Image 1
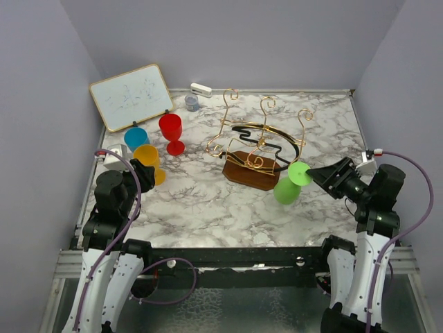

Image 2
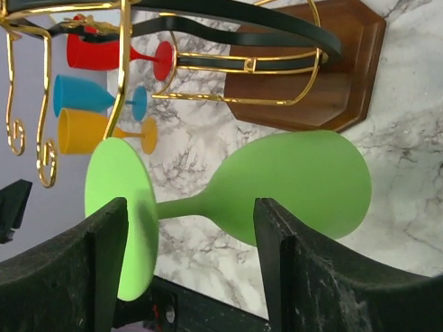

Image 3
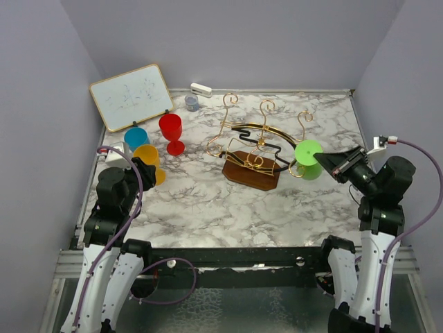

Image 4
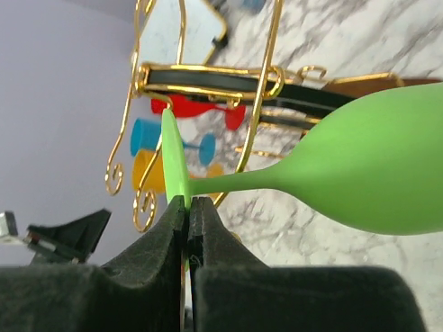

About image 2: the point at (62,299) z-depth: 8 centimetres
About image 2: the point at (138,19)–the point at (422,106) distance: 63 centimetres
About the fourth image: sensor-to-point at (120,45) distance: 98 centimetres
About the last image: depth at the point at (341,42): 50 centimetres
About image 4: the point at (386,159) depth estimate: 16 centimetres
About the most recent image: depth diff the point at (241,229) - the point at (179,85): 40 centimetres
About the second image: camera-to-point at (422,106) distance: 29 centimetres
